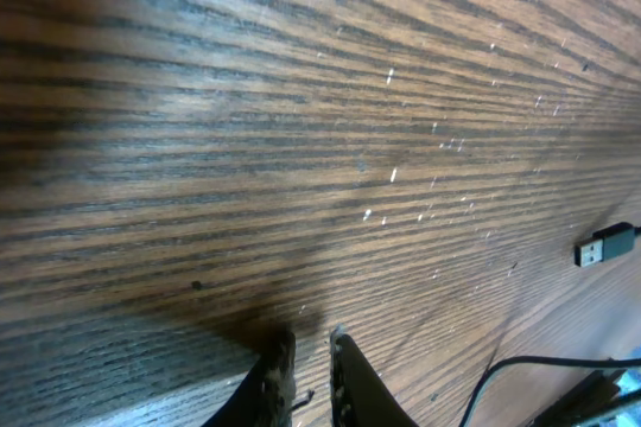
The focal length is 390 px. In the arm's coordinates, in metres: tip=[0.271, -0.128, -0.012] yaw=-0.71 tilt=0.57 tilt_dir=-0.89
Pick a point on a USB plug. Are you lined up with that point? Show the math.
USB plug: at (605, 247)
Where the gripper would land: (303, 339)
Gap right in the picture ~ 0.172 m
Gap up in the picture ~ -0.034 m (measured parallel to the ground, though from here the point appears above the landing spot)
Picture right, in the arm's axes = (cos(yaw), sin(yaw)) = (cos(-0.71), sin(-0.71)) = (0.758, -0.652)
Picture up, in the arm's axes = (-sin(yaw), cos(yaw)) = (0.652, 0.758)
Move = gap right * picture right + gap up * picture up = 0.172 * (0.758, -0.652) + (-0.034) * (0.652, 0.758) = (0.108, -0.138) m
New position = tip + move = (0.271, -0.128) + (0.108, -0.138) = (0.379, -0.266) m
Distance to move = sqrt(0.108**2 + (-0.138)**2) = 0.175 m
Lined up (within 0.02 m)? 0.175 >= 0.02, so no
